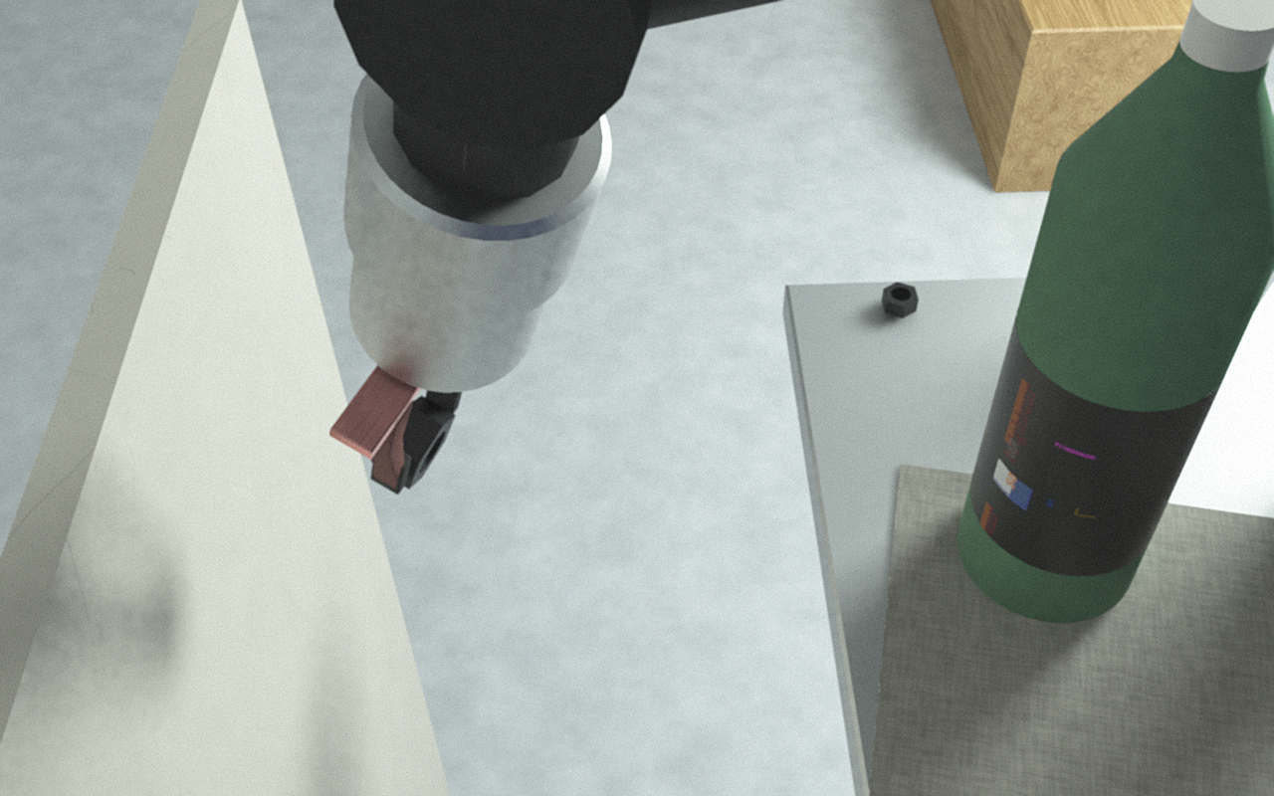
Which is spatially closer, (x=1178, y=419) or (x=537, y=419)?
(x=1178, y=419)

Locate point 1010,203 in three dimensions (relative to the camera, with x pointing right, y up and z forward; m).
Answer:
(0.637, 0.331, 2.260)

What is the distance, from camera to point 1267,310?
0.795 m

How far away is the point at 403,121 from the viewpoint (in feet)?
1.144

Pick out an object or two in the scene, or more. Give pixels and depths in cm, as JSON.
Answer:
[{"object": "bottle", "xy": [1127, 323], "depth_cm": 50.3}]

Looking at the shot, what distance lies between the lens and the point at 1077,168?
0.499 metres

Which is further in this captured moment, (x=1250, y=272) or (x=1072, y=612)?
(x=1072, y=612)

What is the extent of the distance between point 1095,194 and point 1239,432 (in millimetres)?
307

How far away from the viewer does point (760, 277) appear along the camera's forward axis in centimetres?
214.4

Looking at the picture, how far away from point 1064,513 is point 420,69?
0.397 metres

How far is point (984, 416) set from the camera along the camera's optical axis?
74.1cm

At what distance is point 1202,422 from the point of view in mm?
560

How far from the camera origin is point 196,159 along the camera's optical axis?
23.44 inches

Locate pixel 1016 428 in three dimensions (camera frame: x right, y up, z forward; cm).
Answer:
(16.6, -1.3, 58.0)

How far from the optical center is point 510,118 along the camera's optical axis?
30.1 centimetres

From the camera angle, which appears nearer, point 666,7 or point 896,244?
point 666,7

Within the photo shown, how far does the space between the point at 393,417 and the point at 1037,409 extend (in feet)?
0.913

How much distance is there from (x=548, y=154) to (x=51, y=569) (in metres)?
0.226
